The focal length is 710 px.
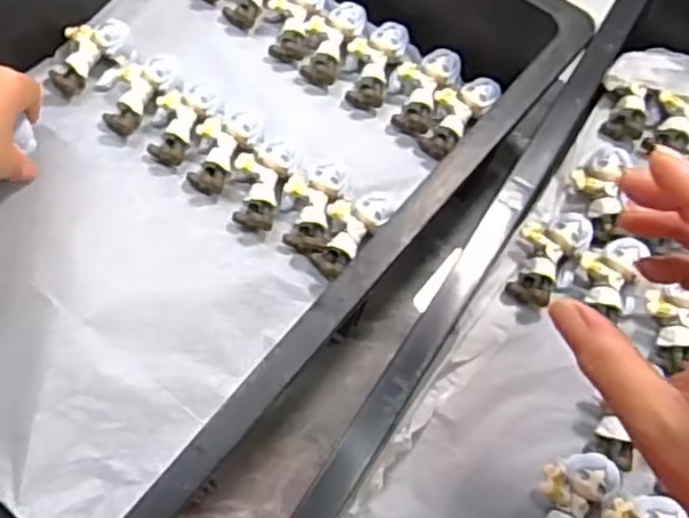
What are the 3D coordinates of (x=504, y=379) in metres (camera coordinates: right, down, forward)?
(0.093, 0.072, 0.429)

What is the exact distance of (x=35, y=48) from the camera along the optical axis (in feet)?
1.49

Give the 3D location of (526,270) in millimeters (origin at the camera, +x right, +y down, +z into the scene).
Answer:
(108, 8, 444)

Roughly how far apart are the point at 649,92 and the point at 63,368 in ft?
1.35

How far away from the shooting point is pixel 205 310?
41.2cm

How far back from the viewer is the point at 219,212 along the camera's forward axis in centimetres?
44.7

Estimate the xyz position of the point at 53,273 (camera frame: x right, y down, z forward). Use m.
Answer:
(-0.172, 0.009, 0.401)

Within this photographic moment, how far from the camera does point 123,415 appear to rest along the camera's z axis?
379mm

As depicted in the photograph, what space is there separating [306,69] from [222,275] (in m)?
0.16

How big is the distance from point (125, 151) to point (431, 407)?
0.25 m

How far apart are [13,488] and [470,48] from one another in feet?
1.31

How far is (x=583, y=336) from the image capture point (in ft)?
0.96

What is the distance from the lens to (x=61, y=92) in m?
0.47

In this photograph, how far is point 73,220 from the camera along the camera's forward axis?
0.42 metres

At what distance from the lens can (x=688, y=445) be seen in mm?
268

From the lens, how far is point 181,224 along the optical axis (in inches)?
17.10

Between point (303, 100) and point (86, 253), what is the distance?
183 mm

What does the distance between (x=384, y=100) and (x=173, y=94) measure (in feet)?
0.47
